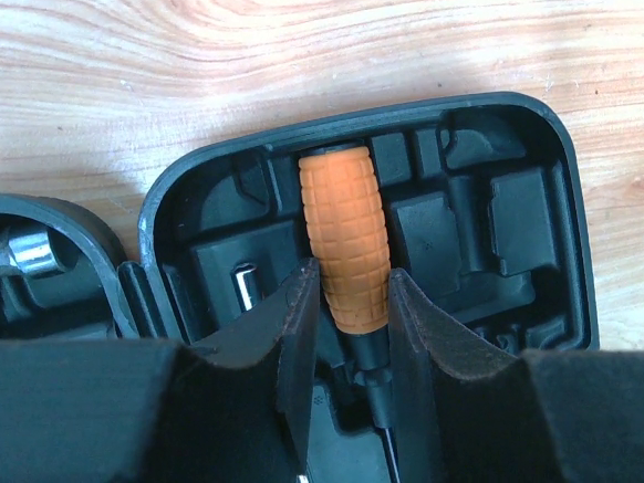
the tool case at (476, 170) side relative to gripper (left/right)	right
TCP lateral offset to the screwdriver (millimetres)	left by 2
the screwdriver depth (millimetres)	134
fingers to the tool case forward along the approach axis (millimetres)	32
